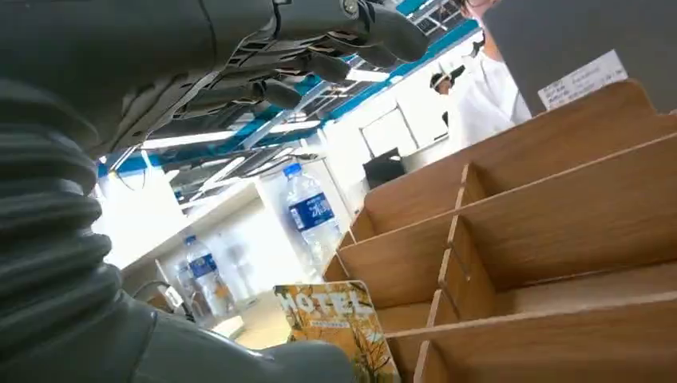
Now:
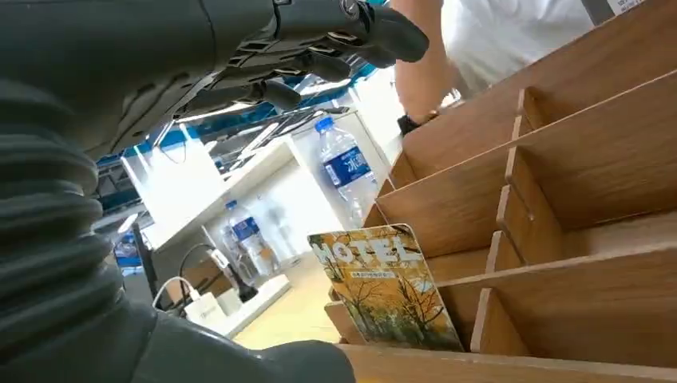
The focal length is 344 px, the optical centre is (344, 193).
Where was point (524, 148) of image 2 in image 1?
[464, 217]
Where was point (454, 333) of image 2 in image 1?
[399, 381]
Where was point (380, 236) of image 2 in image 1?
[339, 290]
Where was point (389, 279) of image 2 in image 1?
[344, 329]
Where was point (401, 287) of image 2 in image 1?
[355, 337]
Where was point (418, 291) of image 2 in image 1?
[369, 341]
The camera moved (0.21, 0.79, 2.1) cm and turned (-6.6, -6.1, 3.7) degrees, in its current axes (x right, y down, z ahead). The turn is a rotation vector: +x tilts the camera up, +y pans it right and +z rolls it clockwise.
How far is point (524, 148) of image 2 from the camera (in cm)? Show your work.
Match in image 1: (464, 217)
Lens distortion: small
Corrected for the turn = (464, 217) rotated by (6.6, 6.1, -3.7) degrees = (507, 168)
Shift in y = 168 - 148 = 20 px
Pixels from centre = 168 - 193 = -25 px
Depth = (focal length * move down - pixels from centre * move ahead) / shift = (344 * 0.79 - (-25) * 2.1) / 20 = (271.76 - (-52.5)) / 20 = 324.26 / 20 = 16.2 cm
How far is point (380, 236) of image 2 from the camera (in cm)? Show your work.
Match in image 1: (339, 290)
Lens distortion: small
Corrected for the turn = (339, 290) rotated by (6.6, 6.1, -3.7) degrees = (380, 248)
Shift in y = 248 - 236 = 12 px
Pixels from centre = 248 - 193 = 55 px
Depth = (focal length * move down - pixels from centre * move ahead) / shift = (344 * 0.79 - 55 * 2.1) / 12 = (271.76 - 115.5) / 12 = 156.26 / 12 = 13.0 cm
